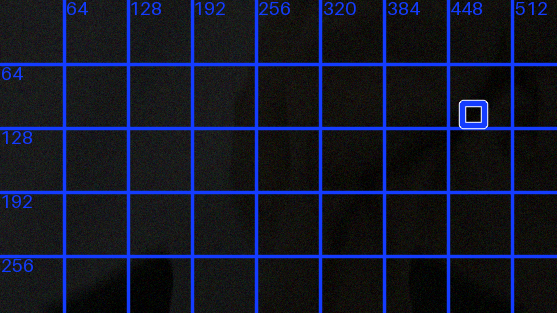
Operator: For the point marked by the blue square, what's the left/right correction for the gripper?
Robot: Right 7.8 cm
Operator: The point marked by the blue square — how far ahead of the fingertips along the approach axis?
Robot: 8.7 cm
